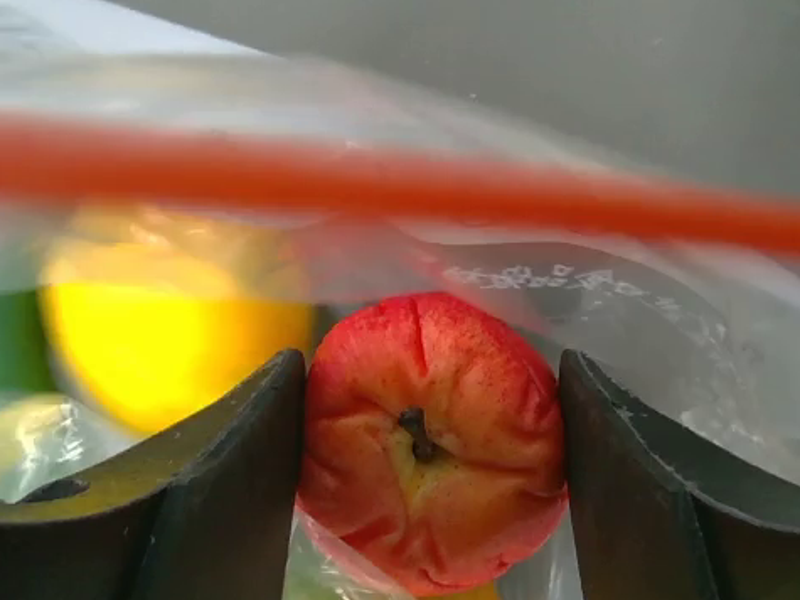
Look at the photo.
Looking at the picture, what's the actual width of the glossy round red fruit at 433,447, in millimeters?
50 mm

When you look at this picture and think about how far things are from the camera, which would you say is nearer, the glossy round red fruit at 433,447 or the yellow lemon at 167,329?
the glossy round red fruit

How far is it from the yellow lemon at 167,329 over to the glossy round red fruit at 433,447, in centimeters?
8.6 cm

